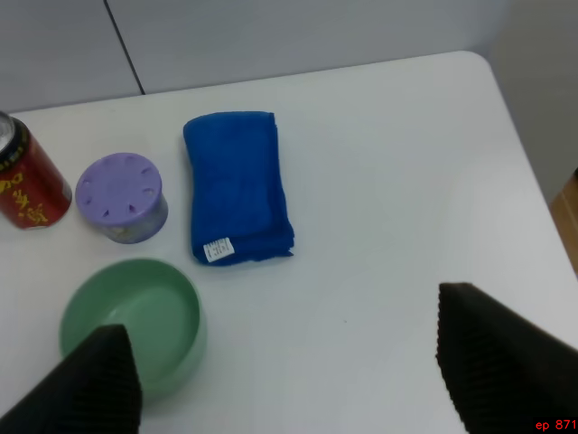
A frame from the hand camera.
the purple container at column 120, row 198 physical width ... 0.074 m.
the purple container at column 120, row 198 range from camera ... 0.500 m.
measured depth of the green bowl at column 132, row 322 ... 0.493 m.
